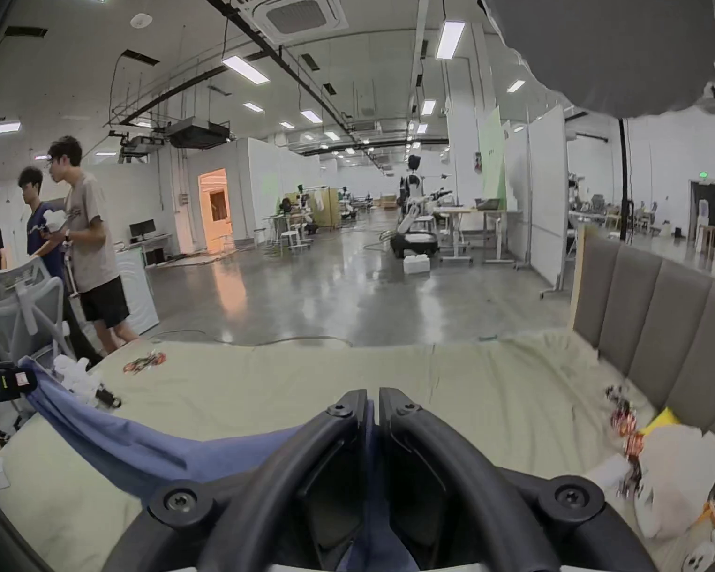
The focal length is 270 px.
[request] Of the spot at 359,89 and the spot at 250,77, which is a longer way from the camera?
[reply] spot at 359,89
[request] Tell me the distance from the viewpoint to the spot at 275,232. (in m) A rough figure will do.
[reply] 6.3
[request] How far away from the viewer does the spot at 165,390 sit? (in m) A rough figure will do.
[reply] 0.7
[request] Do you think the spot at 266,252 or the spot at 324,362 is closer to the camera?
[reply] spot at 324,362
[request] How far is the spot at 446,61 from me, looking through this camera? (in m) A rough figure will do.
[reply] 4.2
